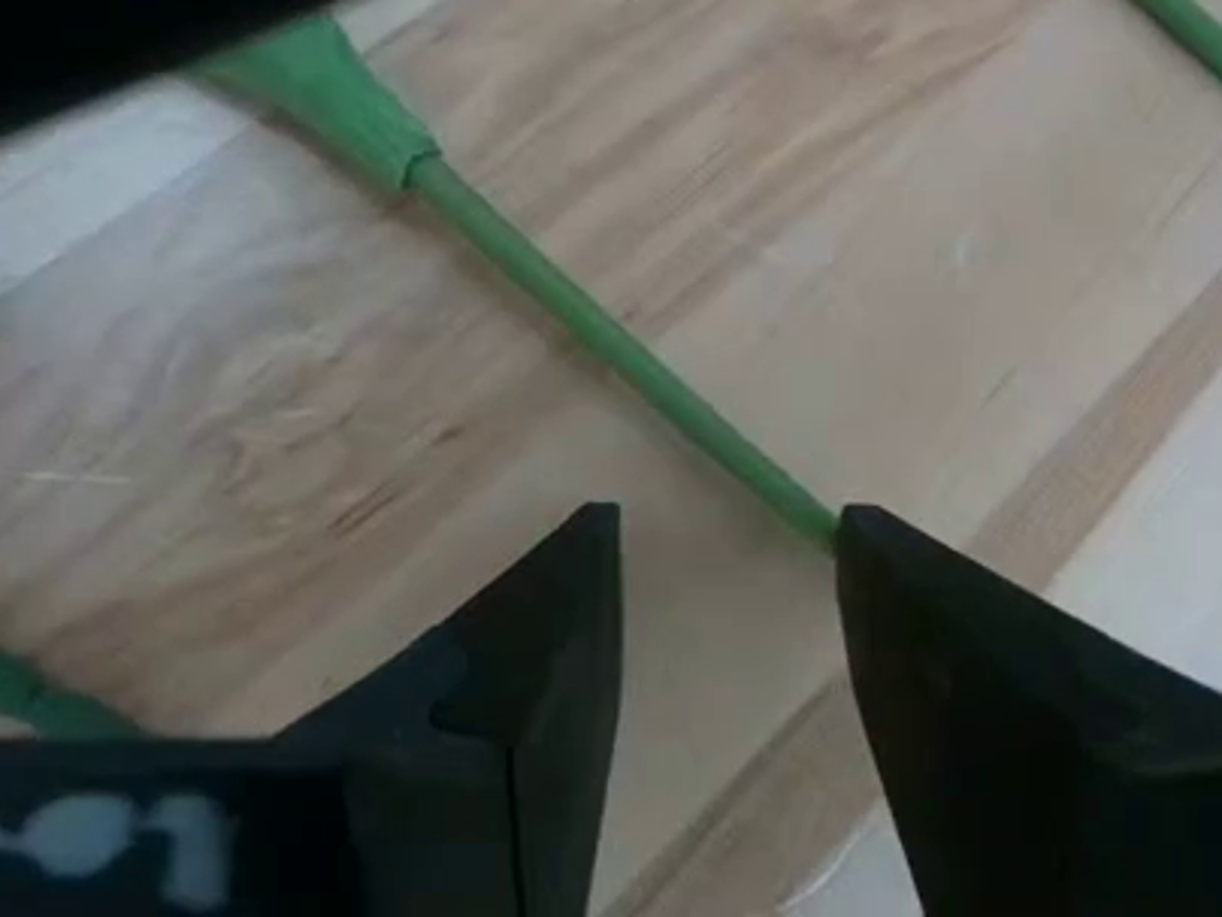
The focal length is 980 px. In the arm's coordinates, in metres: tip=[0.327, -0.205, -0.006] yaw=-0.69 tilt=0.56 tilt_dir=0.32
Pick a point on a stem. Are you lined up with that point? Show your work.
Stem: at (615, 346)
Where the gripper would land: (721, 550)
Offset right in the image: about -0.013 m
Offset up in the image: about 0.023 m
Image right, in the arm's axes = (cos(yaw), sin(yaw)) = (cos(-0.69), sin(-0.69)) = (0.771, -0.637)
Image up, in the arm's axes = (-sin(yaw), cos(yaw)) = (0.637, 0.771)
Move = offset right * image right + offset up * image up = -0.013 * (0.771, -0.637) + 0.023 * (0.637, 0.771) = (0.005, 0.026) m
New position = tip + move = (0.327, -0.205) + (0.005, 0.026) = (0.332, -0.179) m
Distance to move = sqrt(0.005^2 + 0.026^2) = 0.026 m
Lined up (within 0.02 m)? 0.026 >= 0.02, so no
